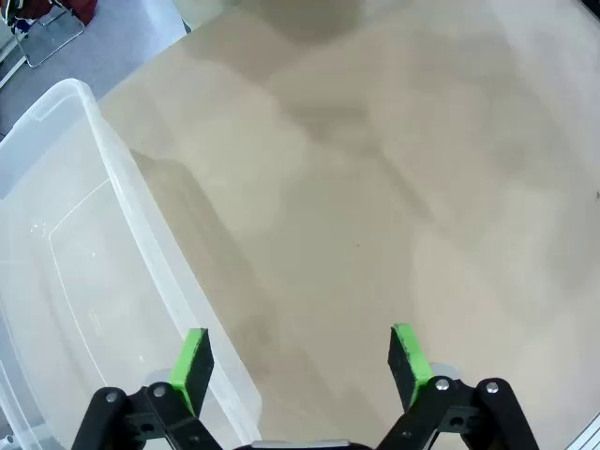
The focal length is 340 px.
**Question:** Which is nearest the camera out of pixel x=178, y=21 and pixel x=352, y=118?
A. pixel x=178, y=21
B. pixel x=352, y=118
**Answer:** B

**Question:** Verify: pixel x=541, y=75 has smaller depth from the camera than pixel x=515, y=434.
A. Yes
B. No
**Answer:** B

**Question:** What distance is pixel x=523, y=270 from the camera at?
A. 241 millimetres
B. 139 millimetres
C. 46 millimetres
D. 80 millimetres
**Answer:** A

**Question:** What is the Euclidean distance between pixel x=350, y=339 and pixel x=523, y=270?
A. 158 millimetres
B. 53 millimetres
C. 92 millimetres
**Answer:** A

